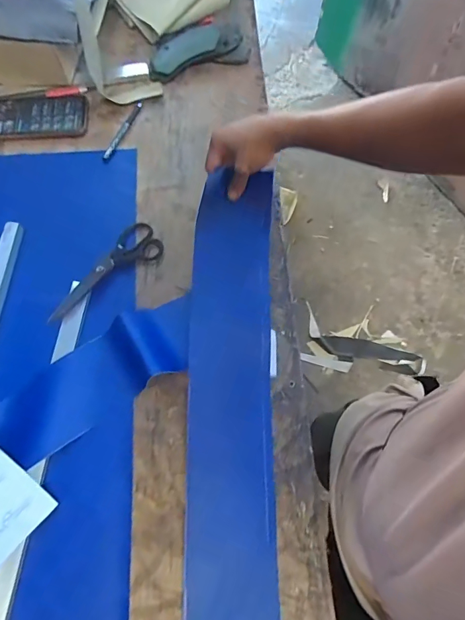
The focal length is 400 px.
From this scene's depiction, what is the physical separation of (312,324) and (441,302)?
1.679 ft

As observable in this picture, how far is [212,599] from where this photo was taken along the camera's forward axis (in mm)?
476

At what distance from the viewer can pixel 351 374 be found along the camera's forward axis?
1422 mm

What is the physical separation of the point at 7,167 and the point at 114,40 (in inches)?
12.89

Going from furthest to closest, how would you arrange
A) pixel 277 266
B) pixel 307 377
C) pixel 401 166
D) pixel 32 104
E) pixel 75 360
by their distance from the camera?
pixel 307 377
pixel 32 104
pixel 277 266
pixel 75 360
pixel 401 166

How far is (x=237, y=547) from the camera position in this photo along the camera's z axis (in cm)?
50.9

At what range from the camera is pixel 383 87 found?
1.741 meters

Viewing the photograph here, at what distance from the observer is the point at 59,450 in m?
0.520

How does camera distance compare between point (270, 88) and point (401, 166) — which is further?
point (270, 88)

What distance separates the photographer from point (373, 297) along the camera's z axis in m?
1.539

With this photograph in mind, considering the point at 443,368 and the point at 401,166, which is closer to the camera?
the point at 401,166

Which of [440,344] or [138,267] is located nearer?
[138,267]

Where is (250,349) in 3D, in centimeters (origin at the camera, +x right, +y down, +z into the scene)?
(2.6, 5.6, 56.1)

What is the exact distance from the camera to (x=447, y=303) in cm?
152.3

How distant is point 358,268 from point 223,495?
1240mm

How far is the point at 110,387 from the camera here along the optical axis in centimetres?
55.8

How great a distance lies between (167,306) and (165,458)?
21.1 centimetres

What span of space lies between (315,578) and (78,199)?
64.3 centimetres

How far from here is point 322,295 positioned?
60.75 inches

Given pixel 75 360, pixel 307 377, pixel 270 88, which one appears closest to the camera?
pixel 75 360

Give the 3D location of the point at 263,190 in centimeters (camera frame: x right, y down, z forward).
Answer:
(4.9, -18.6, 61.6)

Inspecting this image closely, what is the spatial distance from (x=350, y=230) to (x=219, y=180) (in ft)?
3.772

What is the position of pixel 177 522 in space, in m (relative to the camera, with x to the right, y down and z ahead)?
(-0.069, 0.265, 0.493)
